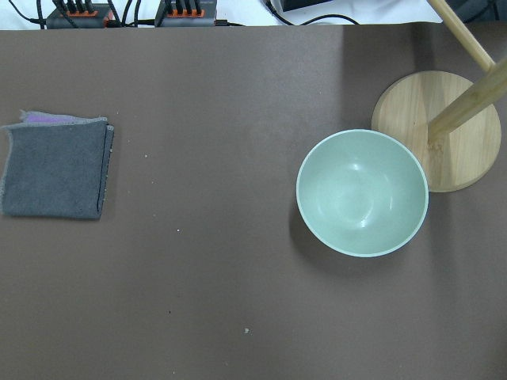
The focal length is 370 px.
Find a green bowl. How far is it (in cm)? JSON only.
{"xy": [361, 185], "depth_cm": 42.2}
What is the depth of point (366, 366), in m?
0.395
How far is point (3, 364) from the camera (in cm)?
41.1
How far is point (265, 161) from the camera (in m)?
0.446
